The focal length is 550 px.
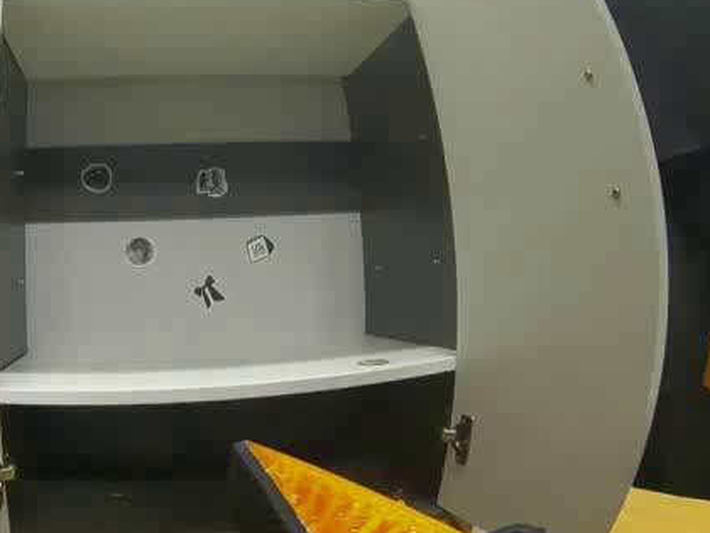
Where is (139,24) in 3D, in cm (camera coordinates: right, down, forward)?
(-23.3, -32.7, 54.1)

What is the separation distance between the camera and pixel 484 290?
1.742 ft

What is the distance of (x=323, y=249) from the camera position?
80.6 centimetres

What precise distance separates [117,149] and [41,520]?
557 millimetres

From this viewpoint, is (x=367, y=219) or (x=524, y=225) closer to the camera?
(x=524, y=225)

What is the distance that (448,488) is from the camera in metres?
0.56

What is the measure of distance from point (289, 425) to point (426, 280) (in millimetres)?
306

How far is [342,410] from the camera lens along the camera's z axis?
2.559 ft

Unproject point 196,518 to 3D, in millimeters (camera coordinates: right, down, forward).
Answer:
(-144, 323, 532)

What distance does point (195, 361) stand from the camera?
0.73 m

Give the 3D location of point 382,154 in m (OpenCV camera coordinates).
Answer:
(0.043, -0.165, 0.723)

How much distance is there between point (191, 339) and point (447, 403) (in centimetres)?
36.8

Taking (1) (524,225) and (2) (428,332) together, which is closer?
(1) (524,225)

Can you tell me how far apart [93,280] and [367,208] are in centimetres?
40.6

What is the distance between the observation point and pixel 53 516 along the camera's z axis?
47.4 cm

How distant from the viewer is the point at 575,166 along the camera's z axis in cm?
40.2

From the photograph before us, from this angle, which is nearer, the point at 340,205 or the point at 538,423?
the point at 538,423

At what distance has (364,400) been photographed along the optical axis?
2.581 feet

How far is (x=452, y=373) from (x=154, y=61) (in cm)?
58.8

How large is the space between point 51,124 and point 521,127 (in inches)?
23.56

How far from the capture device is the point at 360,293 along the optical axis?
2.723 feet
